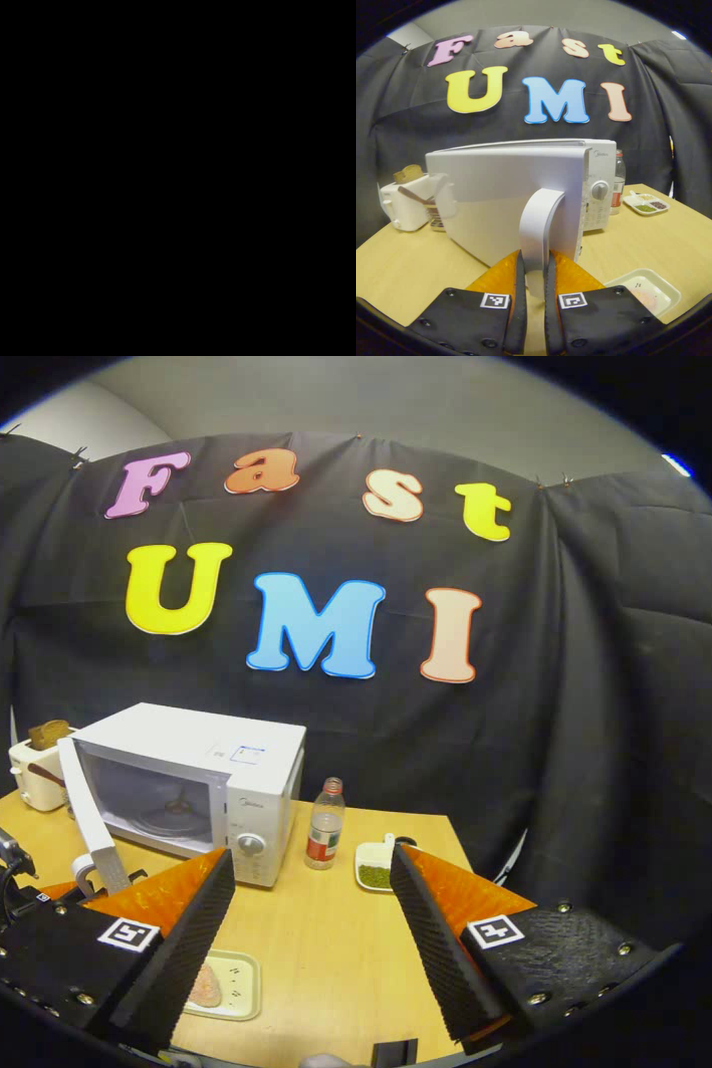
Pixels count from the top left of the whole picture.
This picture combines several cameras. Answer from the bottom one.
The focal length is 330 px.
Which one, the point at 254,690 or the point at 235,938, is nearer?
the point at 235,938

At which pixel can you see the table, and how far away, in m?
[320,945], 0.362 m

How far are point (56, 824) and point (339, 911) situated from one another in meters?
0.632

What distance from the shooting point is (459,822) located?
914 mm

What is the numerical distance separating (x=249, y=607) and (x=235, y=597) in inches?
2.00

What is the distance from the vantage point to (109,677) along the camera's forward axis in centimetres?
75.1

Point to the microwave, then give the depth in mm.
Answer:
[258,753], 510 mm

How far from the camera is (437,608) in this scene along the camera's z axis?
82.1cm

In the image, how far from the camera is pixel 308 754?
34.55 inches

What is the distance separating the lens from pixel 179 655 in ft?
2.570

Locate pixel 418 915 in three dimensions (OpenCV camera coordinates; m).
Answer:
(0.027, 0.087, 0.099)

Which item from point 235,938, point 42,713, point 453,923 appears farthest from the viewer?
point 42,713

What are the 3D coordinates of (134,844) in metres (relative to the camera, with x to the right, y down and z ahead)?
(-0.422, 0.294, 0.465)

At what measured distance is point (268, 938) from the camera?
35.9cm

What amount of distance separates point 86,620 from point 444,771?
3.987 ft

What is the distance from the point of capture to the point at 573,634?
69.0 centimetres

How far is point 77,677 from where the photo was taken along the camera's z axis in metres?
0.718

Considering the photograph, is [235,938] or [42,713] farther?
[42,713]

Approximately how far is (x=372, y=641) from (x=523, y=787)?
675mm
